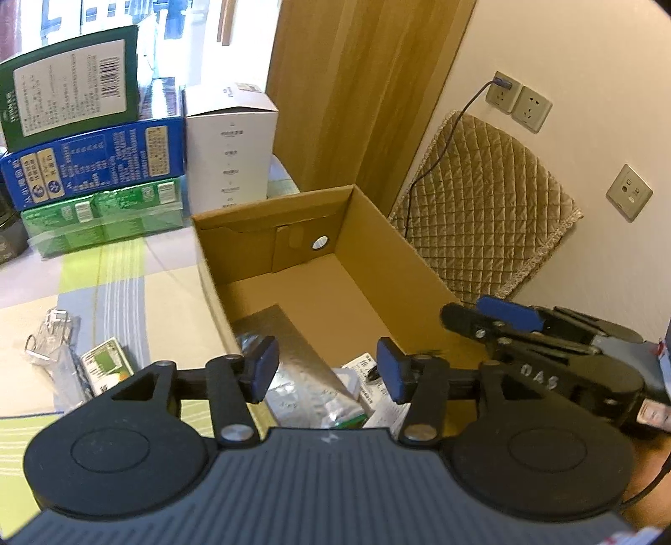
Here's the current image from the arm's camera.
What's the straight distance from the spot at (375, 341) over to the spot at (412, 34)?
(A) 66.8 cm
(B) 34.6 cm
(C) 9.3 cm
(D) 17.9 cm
A
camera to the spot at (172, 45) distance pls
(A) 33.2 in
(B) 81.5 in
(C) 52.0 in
C
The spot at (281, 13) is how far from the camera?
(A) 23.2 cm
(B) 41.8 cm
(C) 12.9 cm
B
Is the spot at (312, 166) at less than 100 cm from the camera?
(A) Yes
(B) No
A
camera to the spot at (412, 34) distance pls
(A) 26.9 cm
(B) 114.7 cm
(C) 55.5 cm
C
